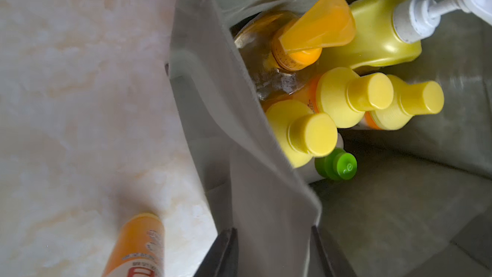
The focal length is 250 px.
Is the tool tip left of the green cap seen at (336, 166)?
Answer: Yep
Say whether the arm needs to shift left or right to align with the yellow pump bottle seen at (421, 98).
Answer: Confirmed: right.
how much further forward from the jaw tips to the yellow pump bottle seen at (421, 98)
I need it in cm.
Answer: Around 13.5 cm to go.
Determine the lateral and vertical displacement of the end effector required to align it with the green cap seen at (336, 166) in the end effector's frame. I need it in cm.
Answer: The gripper should go 6.0 cm to the right and 6.5 cm down.
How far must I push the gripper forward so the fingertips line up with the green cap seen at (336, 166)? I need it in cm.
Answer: It's 11.8 cm.
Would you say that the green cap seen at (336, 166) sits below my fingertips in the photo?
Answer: Nope.
